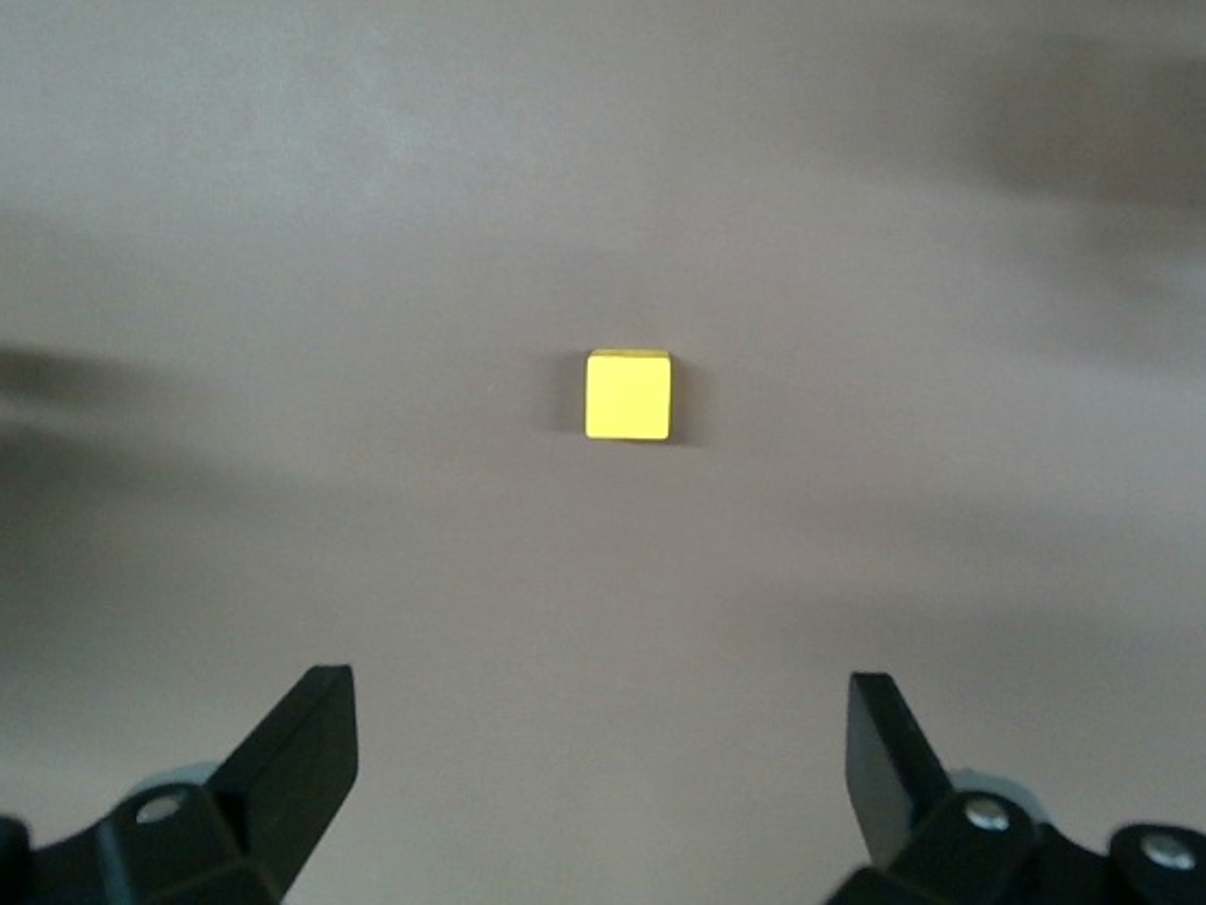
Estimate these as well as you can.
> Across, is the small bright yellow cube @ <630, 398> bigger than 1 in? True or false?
True
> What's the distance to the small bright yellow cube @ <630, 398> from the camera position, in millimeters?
496 mm
